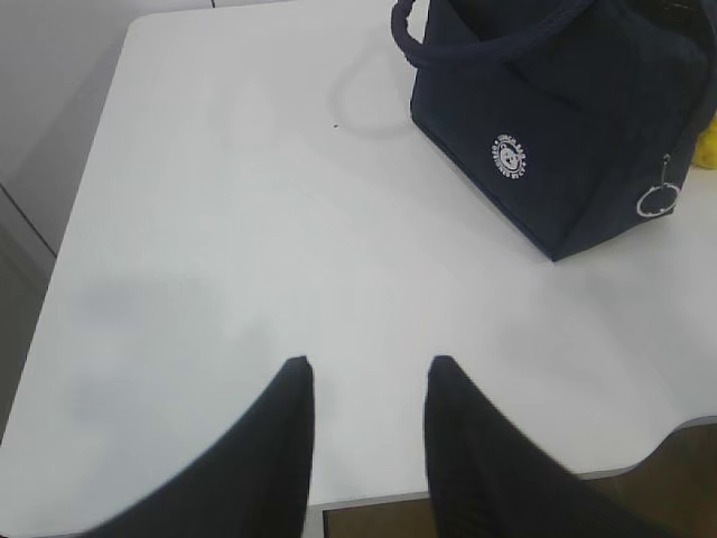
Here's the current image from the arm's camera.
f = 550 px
[INFO] measured depth of the spot at pixel (171, 521) (cm): 6.3
[INFO] bag position in the image: (560, 124)
[INFO] the spot at pixel (512, 516) depth (cm): 6.5
